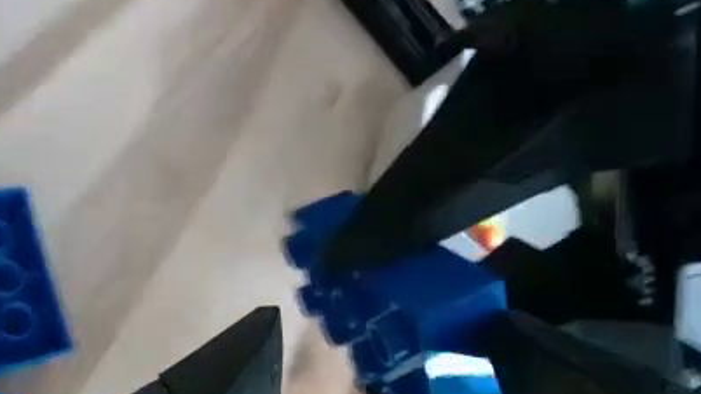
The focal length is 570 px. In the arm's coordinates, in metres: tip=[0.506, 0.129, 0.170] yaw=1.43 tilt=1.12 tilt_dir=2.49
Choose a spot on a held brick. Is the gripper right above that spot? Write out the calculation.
Held brick: at (389, 311)
Going straight down, the gripper lands at: (402, 330)
Offset right in the image ≈ -0.002 m
Offset up in the image ≈ 0.004 m
Image right, in the arm's axes = (cos(yaw), sin(yaw)) = (cos(1.43), sin(1.43)) = (0.140, 0.990)
Image up, in the arm's axes = (-sin(yaw), cos(yaw)) = (-0.990, 0.140)
Move = offset right * image right + offset up * image up = -0.002 * (0.140, 0.990) + 0.004 * (-0.990, 0.140) = (-0.004, -0.001) m
Goal = tip + move = (0.506, 0.129) + (-0.004, -0.001) = (0.502, 0.128) m
Distance to move = sqrt((-0.004)^2 + (-0.001)^2) = 0.004 m
Lined up (within 0.02 m)? 0.004 < 0.02, so yes
